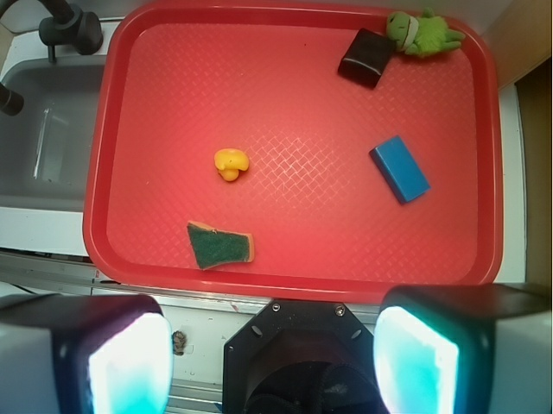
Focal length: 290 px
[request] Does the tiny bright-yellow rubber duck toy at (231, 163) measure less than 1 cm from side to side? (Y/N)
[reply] N
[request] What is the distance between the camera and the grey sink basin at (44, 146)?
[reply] Approximately 29.2 cm
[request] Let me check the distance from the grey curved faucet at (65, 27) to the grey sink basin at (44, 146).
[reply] Approximately 12.5 cm
